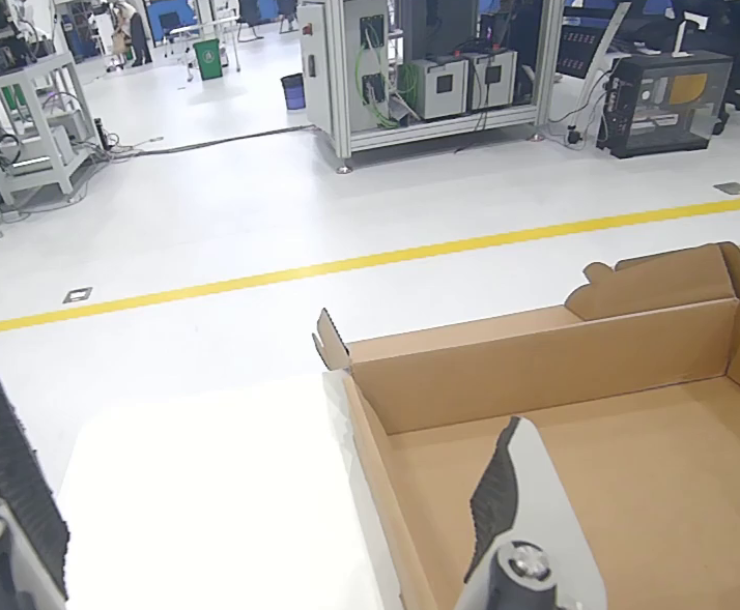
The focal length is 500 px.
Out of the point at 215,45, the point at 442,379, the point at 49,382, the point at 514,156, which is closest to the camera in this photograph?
the point at 442,379

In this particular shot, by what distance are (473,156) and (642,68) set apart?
0.868 metres

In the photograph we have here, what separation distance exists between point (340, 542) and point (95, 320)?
195.9cm

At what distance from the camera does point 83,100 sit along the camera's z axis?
12.814ft

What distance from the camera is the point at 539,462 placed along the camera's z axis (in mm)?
109

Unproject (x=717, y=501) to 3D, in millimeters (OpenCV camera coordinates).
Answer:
(226, 128, 351)

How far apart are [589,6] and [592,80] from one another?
0.622m

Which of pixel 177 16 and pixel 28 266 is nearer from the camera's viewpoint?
pixel 28 266

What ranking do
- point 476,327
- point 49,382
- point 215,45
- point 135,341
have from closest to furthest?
point 476,327 → point 49,382 → point 135,341 → point 215,45

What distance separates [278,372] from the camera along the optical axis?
1598mm

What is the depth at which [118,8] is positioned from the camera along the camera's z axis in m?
5.975

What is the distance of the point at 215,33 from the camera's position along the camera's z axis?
632.9cm

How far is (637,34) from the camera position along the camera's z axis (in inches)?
138.98

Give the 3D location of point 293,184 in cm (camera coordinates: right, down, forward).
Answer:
(-44.5, -69.8, 302.6)

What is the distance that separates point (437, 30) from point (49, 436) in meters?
3.156

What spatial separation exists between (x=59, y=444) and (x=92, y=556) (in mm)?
1296

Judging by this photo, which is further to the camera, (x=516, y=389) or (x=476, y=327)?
(x=476, y=327)

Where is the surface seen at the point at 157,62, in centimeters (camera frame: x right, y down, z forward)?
(-271.6, -315.8, 648.2)

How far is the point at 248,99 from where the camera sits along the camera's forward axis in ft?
15.894

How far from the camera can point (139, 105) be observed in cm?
512.2

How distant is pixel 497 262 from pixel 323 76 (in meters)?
1.635

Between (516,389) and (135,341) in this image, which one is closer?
(516,389)

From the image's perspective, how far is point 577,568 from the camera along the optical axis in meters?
0.087
